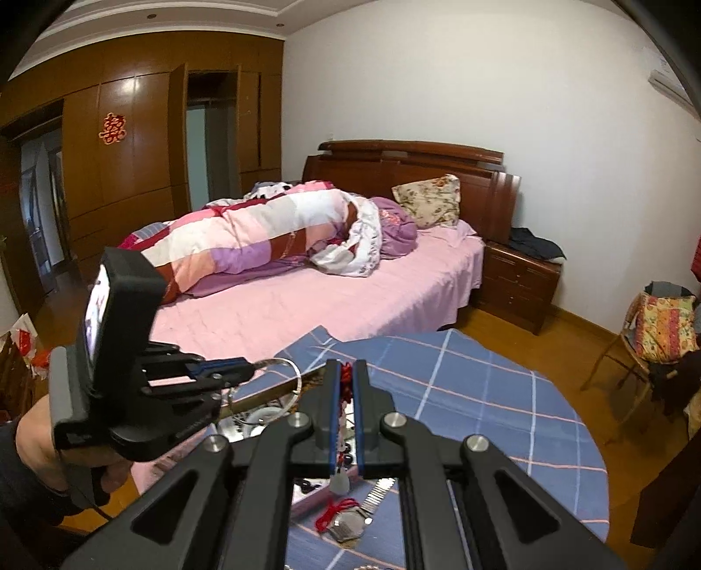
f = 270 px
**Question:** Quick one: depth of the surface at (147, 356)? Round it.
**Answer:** 16 cm.

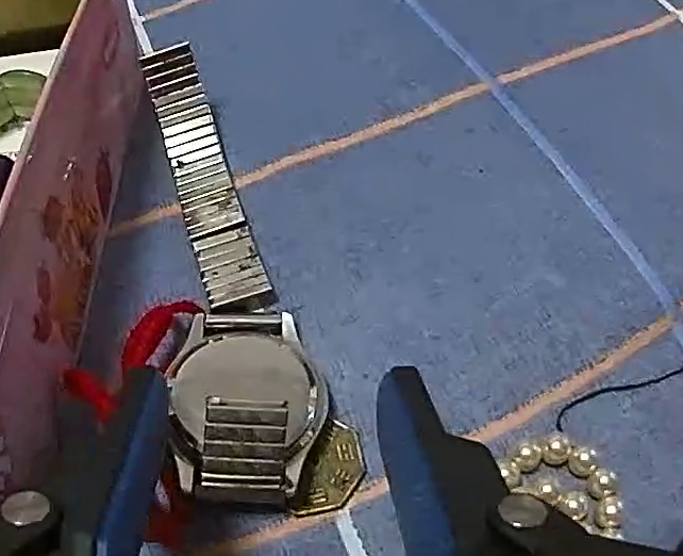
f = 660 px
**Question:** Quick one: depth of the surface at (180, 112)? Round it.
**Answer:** 18 cm.

